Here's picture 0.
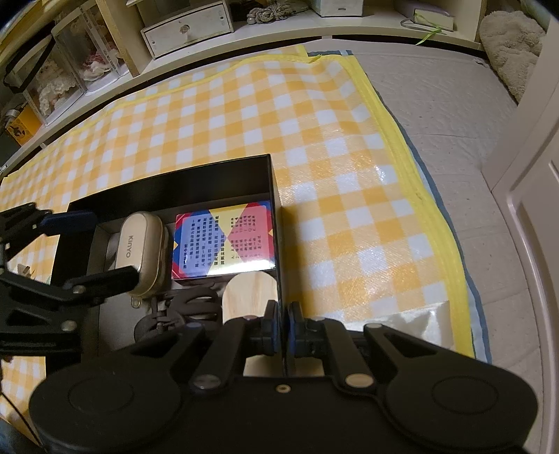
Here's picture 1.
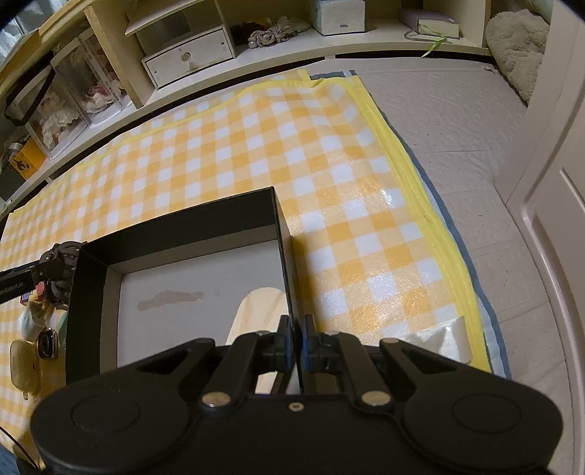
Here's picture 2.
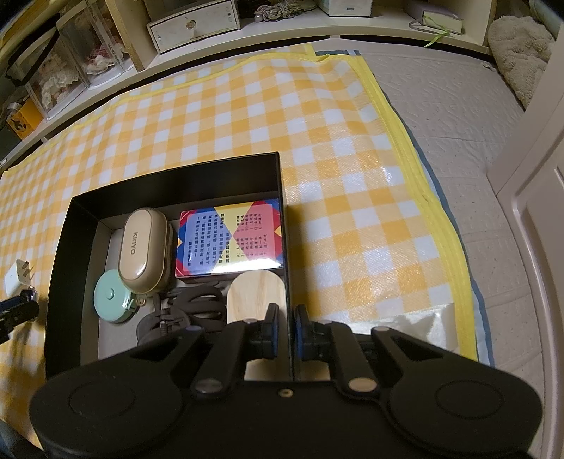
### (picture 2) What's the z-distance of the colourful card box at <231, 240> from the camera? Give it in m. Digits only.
0.200

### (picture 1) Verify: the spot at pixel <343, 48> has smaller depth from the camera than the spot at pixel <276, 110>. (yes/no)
No.

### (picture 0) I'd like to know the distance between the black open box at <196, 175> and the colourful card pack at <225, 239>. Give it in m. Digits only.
0.055

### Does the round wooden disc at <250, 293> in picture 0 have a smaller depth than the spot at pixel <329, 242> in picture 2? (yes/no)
Yes.

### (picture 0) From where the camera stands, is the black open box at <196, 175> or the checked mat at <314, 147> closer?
black open box

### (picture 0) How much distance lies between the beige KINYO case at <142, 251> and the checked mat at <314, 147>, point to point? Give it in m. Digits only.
0.182

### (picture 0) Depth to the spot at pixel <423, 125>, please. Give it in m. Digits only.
0.268

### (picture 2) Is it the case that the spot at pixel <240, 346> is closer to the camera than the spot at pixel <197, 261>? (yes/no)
Yes.

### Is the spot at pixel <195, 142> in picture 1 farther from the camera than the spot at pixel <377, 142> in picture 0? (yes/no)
Yes.

